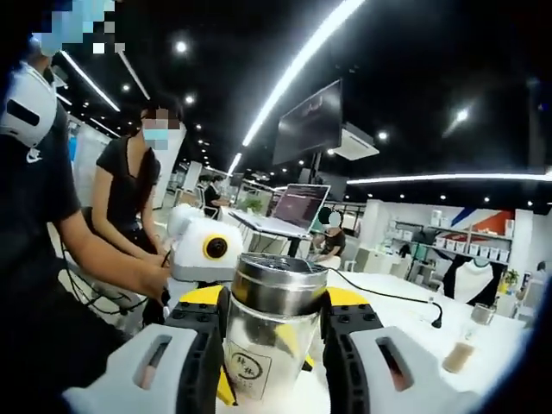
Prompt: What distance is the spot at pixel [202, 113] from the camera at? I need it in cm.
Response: 388.9 centimetres

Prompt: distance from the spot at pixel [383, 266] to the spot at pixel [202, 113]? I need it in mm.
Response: 5248 millimetres

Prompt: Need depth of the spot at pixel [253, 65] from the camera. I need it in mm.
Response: 2129 millimetres

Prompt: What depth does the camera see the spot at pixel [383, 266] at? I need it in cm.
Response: 277.8 centimetres

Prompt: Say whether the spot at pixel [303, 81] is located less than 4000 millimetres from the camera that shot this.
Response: yes

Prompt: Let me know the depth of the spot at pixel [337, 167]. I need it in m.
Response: 4.696 metres

